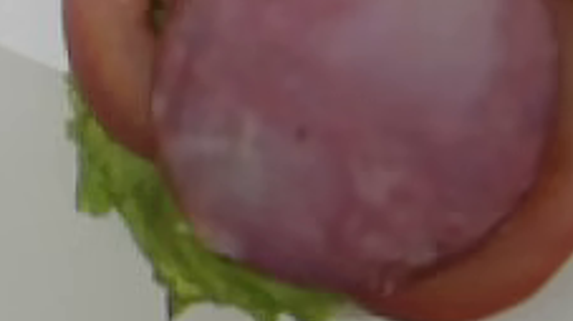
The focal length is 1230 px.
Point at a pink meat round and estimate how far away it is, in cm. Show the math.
Pixel: (357, 77)
Endpoints: (160, 41), (550, 123)
Size in the image = sqrt((550 - 160)^2 + (123 - 41)^2) = 399 px
True size: about 5.9 cm
Distance = focal length * true size / size in the image = 1230 * 5.9 / 399 = 18.2 cm
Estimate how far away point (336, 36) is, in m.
0.179
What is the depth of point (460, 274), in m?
0.199
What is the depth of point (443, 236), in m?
0.190
